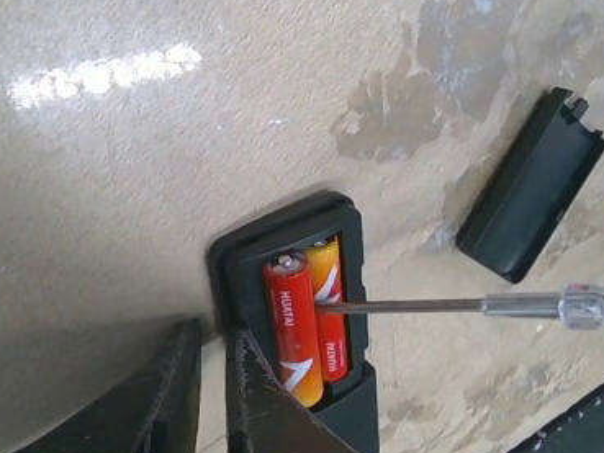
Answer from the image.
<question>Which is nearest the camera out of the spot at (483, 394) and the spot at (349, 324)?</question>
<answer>spot at (349, 324)</answer>
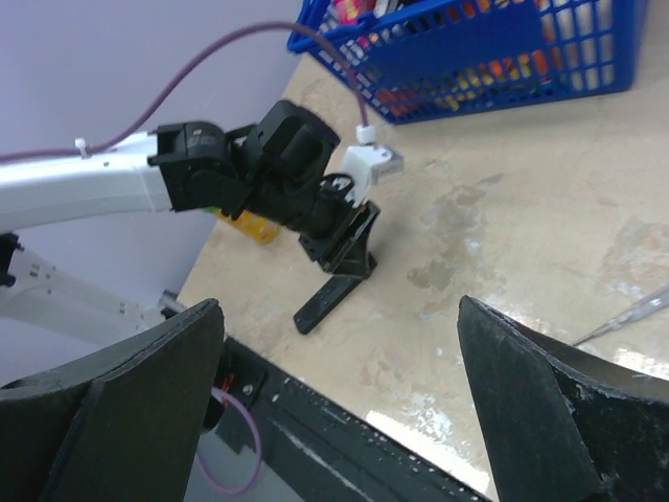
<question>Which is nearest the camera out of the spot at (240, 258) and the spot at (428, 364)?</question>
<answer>spot at (428, 364)</answer>
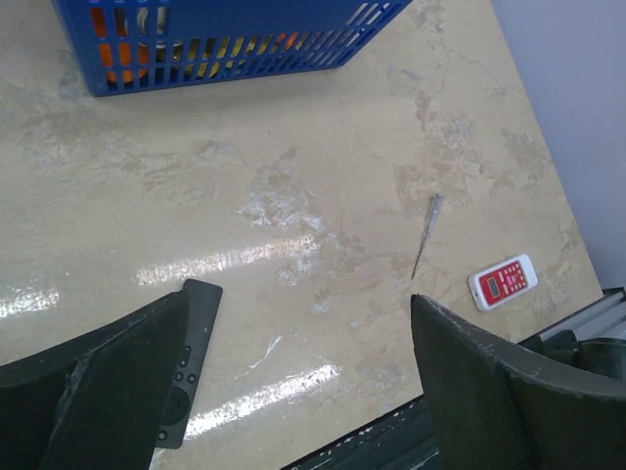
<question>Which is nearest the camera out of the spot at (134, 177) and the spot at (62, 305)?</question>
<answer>spot at (62, 305)</answer>
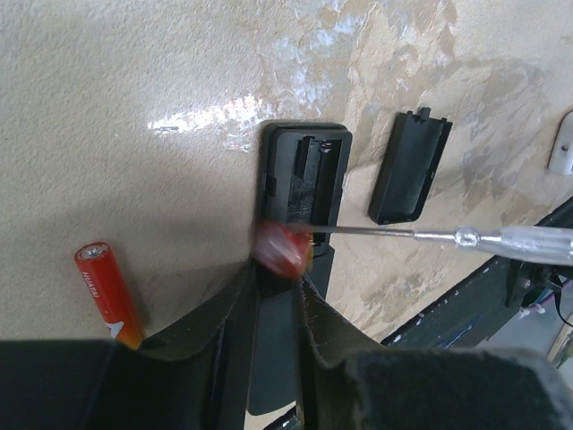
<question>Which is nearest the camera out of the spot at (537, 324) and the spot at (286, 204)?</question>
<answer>spot at (286, 204)</answer>
